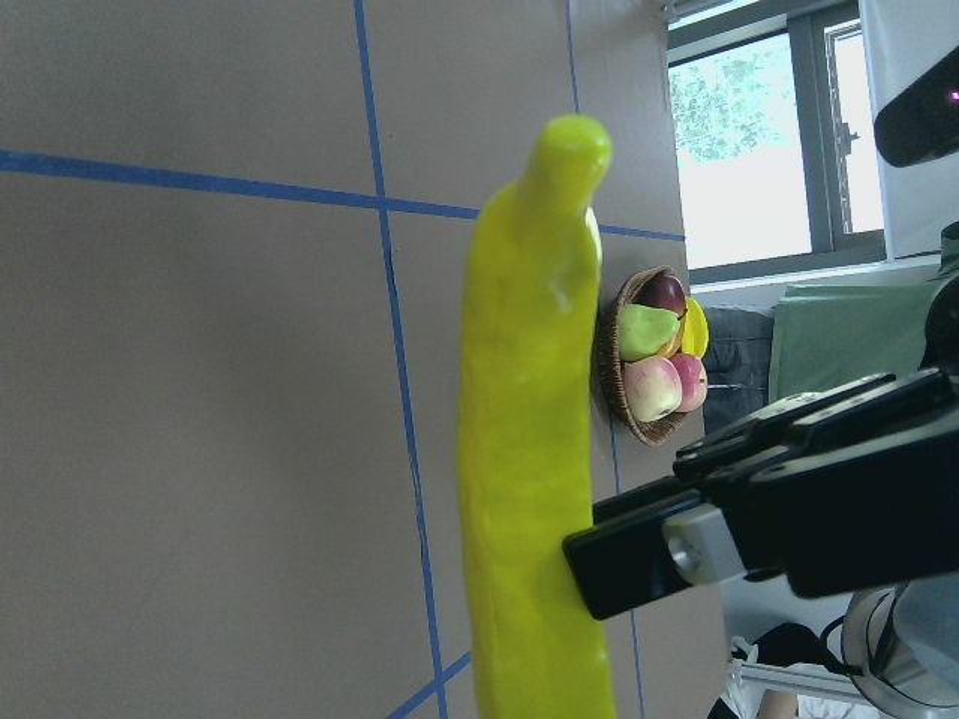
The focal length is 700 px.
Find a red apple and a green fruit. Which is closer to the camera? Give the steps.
Red apple: pixel (691, 370), depth ≈ 94.8 cm
Green fruit: pixel (648, 328), depth ≈ 86.1 cm
Comparison: 86.1 < 94.8
Closer to the camera: green fruit
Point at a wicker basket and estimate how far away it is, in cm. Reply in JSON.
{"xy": [654, 433], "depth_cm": 93.0}
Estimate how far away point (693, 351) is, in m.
1.019
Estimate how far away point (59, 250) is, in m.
0.353
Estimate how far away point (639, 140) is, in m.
1.056
